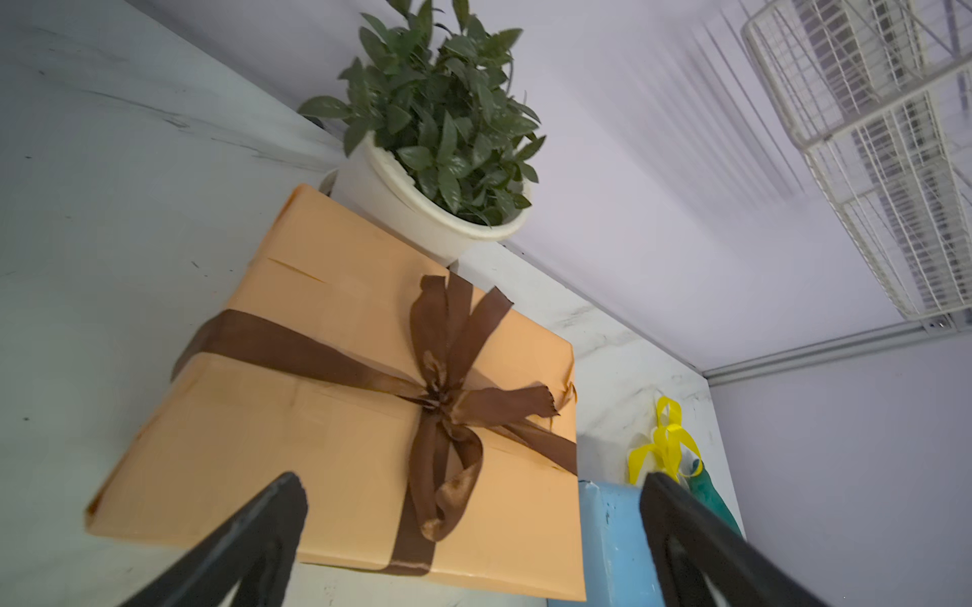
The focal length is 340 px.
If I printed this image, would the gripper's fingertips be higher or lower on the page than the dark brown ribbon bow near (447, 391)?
lower
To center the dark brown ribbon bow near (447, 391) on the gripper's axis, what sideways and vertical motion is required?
left by 16 mm, down by 36 mm
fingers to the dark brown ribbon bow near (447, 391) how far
89 mm
